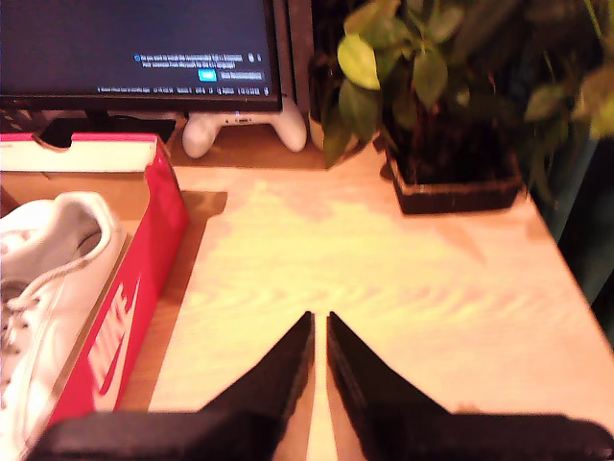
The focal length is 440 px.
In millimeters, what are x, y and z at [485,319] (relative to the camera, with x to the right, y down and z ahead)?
(148, 76, 374)

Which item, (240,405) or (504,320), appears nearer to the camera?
(240,405)

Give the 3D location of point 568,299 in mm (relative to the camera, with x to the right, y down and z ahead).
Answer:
(223, 60, 383)

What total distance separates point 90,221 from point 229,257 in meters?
0.130

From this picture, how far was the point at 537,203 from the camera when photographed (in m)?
0.484

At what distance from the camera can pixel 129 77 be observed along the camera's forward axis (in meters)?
0.420

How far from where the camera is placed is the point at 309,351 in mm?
106

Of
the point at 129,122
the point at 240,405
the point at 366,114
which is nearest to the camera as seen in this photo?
the point at 240,405

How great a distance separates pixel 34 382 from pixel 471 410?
305 millimetres

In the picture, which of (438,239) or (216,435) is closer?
(216,435)

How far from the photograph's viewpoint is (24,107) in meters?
0.460

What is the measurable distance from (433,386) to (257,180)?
308 mm

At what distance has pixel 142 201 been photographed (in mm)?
464

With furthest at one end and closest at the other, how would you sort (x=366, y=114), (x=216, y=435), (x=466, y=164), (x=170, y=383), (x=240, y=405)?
(x=466, y=164) → (x=366, y=114) → (x=170, y=383) → (x=240, y=405) → (x=216, y=435)

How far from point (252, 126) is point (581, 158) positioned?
17.05 inches

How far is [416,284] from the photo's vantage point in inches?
15.93

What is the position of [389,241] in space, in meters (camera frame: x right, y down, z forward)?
(0.079, 0.011, 0.445)

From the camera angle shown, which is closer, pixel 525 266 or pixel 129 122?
pixel 525 266

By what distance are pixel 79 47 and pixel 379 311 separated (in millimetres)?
367

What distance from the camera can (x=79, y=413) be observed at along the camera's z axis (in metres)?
0.287

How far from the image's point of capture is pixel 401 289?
40.1 centimetres

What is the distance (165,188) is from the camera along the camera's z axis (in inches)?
16.53

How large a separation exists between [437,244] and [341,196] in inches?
4.84
